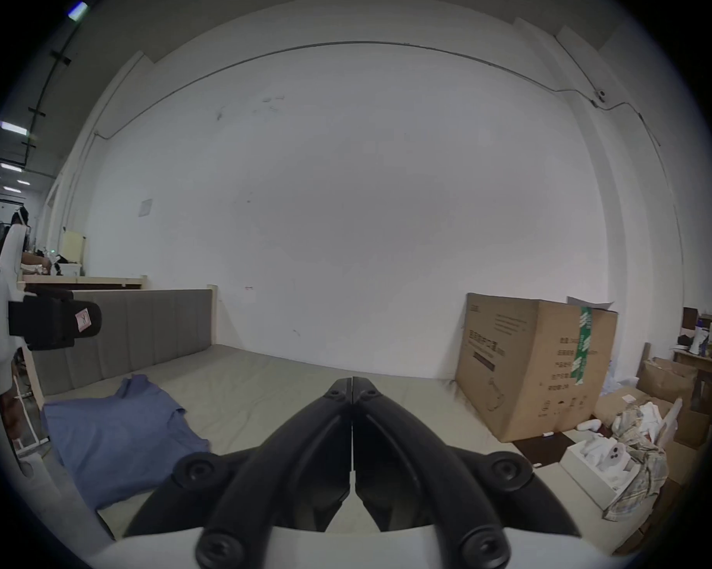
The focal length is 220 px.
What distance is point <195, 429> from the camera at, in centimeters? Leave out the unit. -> 42.9
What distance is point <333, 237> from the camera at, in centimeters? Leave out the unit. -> 118.1
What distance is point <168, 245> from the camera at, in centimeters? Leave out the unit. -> 129.8
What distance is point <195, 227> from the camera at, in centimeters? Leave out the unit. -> 127.1
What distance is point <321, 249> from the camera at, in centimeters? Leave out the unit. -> 118.6
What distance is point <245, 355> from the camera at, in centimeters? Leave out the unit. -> 111.9
